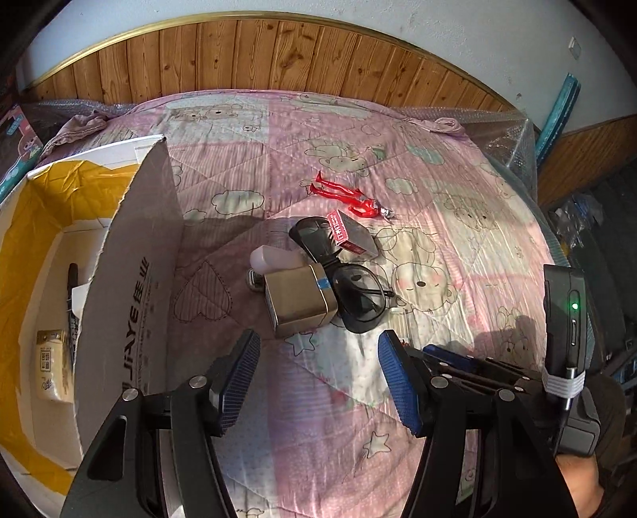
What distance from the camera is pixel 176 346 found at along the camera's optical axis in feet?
0.624

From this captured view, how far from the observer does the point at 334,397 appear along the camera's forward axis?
0.199 m

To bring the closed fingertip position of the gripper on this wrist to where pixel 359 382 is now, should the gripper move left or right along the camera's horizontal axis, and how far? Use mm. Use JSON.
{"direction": "right", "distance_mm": 39}

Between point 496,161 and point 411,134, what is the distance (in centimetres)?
41.0

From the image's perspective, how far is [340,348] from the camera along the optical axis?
22.5cm

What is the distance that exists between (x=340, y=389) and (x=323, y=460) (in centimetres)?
7.1

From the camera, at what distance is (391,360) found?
99 mm

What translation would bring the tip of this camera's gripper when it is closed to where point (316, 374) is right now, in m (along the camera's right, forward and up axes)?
(-0.001, 0.077, -0.060)

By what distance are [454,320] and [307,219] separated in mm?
220

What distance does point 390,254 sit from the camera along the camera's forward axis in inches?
11.68

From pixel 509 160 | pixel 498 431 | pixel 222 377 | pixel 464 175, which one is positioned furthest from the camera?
pixel 509 160

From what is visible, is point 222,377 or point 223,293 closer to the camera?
point 222,377

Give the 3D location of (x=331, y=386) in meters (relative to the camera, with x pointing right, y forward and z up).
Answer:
(0.012, 0.204, -0.105)

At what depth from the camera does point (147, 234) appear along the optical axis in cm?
15.2

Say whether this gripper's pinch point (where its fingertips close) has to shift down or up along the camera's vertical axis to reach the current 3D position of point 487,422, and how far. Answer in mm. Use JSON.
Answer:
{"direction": "down", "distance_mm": 18}

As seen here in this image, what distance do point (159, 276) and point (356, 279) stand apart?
0.200 metres

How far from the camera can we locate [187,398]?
0.064 meters

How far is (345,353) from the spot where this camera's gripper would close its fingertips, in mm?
106

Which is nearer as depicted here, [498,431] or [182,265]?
[498,431]

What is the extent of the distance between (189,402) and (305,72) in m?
0.646

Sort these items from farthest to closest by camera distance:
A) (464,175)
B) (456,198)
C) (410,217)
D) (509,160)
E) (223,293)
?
(509,160) → (464,175) → (456,198) → (410,217) → (223,293)

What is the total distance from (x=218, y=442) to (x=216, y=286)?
15.0cm

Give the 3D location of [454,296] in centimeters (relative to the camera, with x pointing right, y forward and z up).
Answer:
(18.0, 28.6, -3.5)

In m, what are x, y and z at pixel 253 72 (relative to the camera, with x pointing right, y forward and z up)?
(-0.153, 0.424, 0.466)

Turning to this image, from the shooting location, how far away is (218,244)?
0.831 ft

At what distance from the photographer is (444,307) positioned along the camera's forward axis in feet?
0.900
